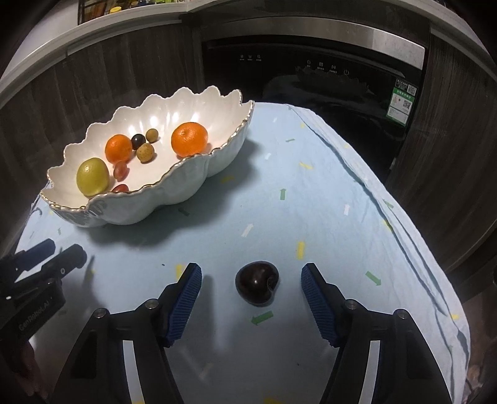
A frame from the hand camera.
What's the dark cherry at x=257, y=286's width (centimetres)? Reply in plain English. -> A grasp on the dark cherry at x=257, y=286 requires a jaw opening of about 2.6 cm.
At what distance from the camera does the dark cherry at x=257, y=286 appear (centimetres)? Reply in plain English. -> The range from the camera to the dark cherry at x=257, y=286 is 11.0 cm.
